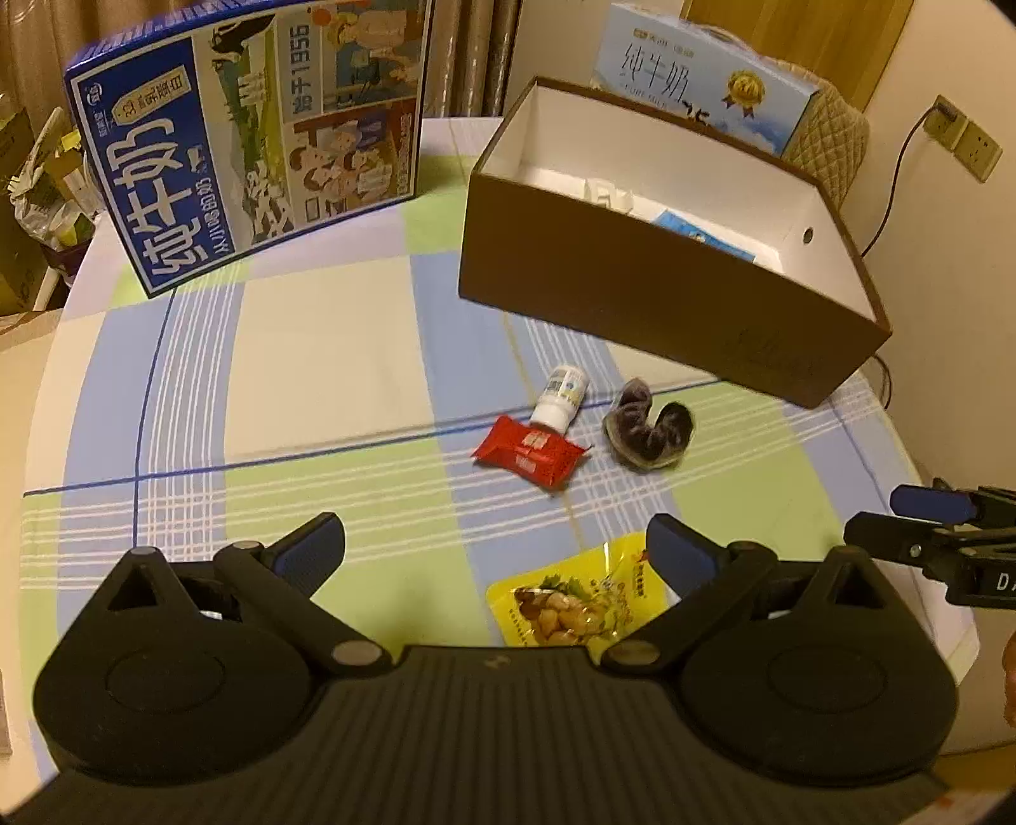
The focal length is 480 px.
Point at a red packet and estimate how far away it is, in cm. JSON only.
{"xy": [541, 456], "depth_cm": 28.1}
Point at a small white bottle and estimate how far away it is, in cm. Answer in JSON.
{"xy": [559, 402], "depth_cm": 30.7}
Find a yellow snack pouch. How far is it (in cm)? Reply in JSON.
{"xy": [601, 594], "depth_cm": 25.6}
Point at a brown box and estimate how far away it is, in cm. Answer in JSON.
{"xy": [785, 325], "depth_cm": 30.1}
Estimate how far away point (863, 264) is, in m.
0.32
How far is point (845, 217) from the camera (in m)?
0.75
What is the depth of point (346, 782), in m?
0.04
